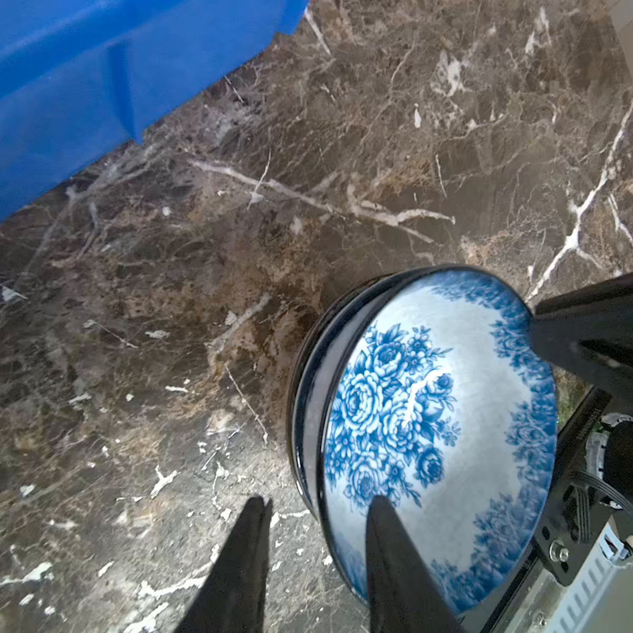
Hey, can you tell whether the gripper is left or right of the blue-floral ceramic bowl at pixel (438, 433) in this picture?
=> left
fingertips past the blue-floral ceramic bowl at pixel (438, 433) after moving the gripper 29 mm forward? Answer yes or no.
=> No.
